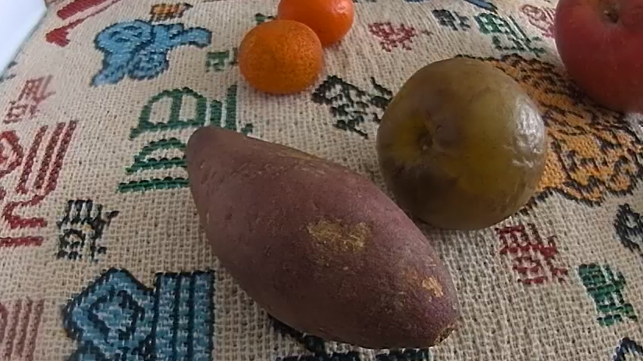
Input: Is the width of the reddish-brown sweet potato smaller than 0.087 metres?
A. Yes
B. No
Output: A
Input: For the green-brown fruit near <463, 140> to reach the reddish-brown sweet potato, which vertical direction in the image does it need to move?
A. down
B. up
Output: A
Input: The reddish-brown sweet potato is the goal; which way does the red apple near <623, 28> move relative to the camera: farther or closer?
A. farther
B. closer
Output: B
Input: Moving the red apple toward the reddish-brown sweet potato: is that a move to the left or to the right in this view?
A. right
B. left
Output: B
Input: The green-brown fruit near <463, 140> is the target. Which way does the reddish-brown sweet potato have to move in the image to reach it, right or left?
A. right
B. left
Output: A
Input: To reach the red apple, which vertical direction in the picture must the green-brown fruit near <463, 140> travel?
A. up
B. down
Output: A
